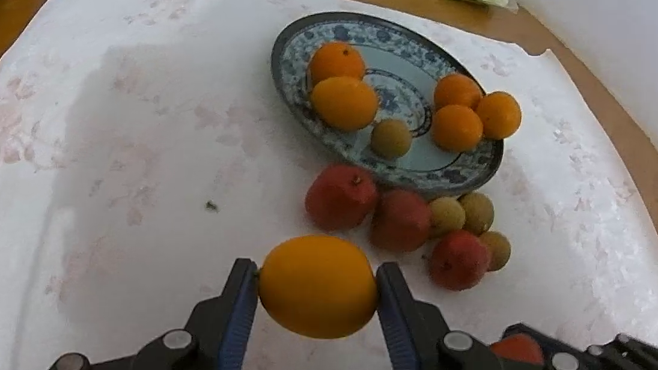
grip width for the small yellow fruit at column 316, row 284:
3.6 centimeters
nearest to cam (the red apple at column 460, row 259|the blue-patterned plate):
the red apple
